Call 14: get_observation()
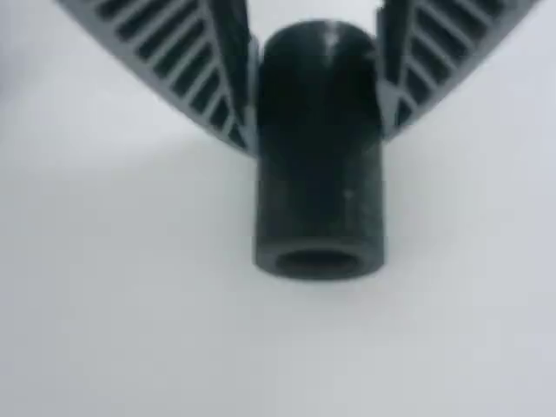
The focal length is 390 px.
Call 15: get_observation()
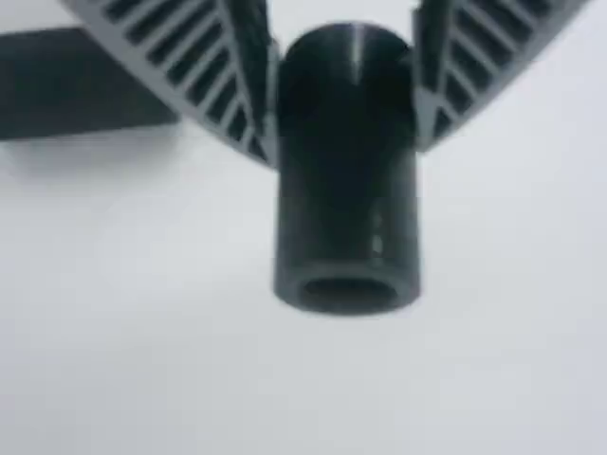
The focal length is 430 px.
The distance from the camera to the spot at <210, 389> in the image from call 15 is nineteen centimetres.
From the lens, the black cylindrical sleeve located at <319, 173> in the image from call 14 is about eight centimetres away.
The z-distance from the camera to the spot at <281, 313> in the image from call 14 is fifteen centimetres.
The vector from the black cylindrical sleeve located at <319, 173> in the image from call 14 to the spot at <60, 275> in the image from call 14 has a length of thirteen centimetres.
